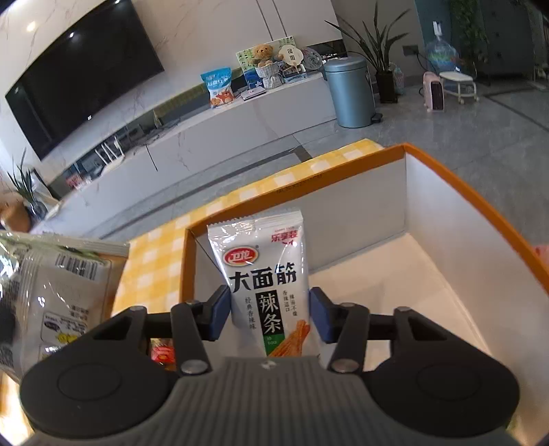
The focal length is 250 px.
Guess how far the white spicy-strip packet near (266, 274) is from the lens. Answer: I'd estimate 127 millimeters.
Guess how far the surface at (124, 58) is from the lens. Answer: I'd estimate 1122 millimeters.
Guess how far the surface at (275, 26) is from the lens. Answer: I'd estimate 1273 millimeters.
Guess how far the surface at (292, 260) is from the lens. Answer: I'd estimate 128 millimeters.
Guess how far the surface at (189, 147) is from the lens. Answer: I'd estimate 1451 millimeters.
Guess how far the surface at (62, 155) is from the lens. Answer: I'd estimate 1468 millimeters.
